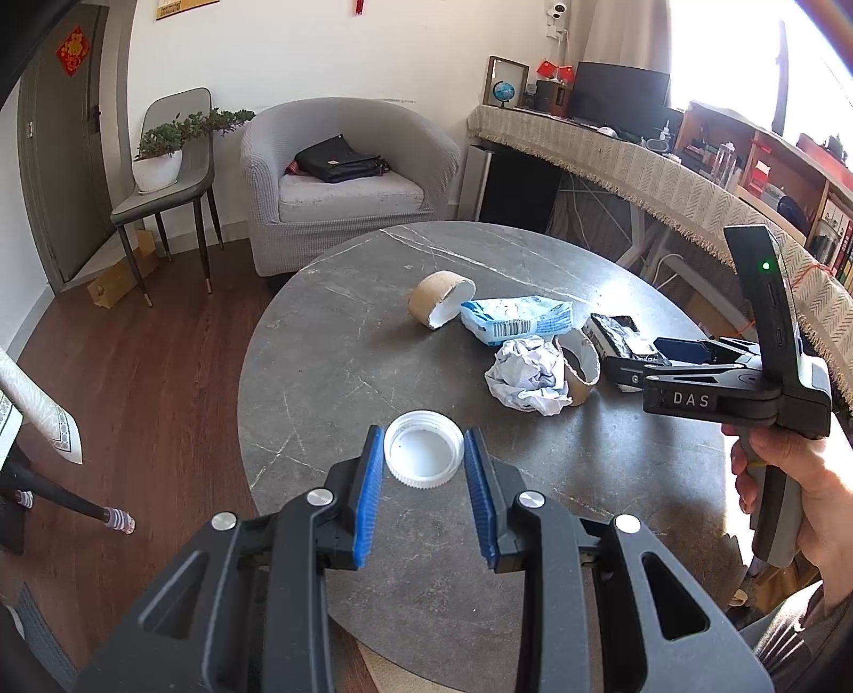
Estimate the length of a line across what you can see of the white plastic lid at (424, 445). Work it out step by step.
Physical size: about 3.1 cm
Endpoints: (424, 410), (424, 489)
Size in the image = 489 - 410 = 79 px
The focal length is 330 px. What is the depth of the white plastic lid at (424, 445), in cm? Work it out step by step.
Distance from the camera = focal length * physical size / size in the image = 330 * 3.1 / 79 = 12.9 cm
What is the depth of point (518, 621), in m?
0.106
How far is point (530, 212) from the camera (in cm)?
156.2
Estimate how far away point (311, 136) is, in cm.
108.5
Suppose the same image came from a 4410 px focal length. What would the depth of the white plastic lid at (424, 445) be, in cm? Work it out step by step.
Distance from the camera = focal length * physical size / size in the image = 4410 * 3.1 / 79 = 173.1 cm
